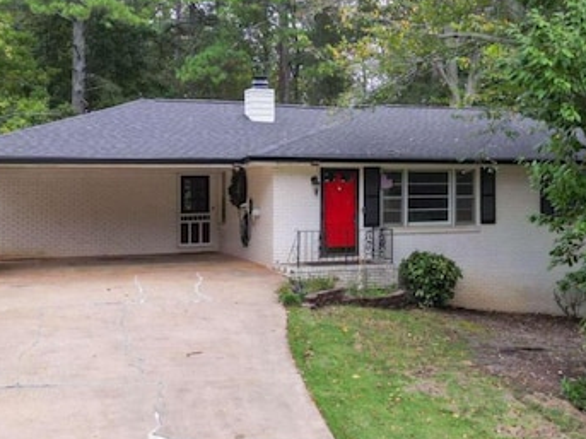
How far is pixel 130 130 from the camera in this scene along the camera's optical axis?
46.6 ft

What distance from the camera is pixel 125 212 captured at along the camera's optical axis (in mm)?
16387

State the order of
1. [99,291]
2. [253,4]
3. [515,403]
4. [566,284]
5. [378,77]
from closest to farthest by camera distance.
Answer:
[515,403], [566,284], [99,291], [378,77], [253,4]

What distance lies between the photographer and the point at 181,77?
2557 cm

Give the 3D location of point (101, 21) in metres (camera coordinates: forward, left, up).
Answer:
(25.16, 6.70, 7.01)

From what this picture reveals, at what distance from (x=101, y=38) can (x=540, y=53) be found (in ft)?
79.0

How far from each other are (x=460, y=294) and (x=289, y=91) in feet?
63.8

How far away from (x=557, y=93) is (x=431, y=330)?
4554mm

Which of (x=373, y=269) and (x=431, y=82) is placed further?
(x=431, y=82)

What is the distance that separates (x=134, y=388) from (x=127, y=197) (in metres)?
10.0

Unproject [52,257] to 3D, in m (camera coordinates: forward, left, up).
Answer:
(15.97, 5.31, -0.84)

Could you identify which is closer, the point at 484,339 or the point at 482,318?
the point at 484,339

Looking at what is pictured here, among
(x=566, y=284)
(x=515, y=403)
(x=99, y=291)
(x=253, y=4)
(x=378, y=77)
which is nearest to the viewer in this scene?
(x=515, y=403)

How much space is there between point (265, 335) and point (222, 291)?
2526 mm

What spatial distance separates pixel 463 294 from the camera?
42.9ft

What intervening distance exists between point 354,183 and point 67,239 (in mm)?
7227

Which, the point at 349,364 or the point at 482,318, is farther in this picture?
the point at 482,318

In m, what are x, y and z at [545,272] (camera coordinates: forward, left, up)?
(13.55, -5.12, -1.07)

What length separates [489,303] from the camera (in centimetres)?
1326

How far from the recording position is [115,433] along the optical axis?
5779 millimetres

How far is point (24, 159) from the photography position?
12.0 meters

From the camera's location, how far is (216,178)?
16692 millimetres

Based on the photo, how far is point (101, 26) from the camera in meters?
27.3
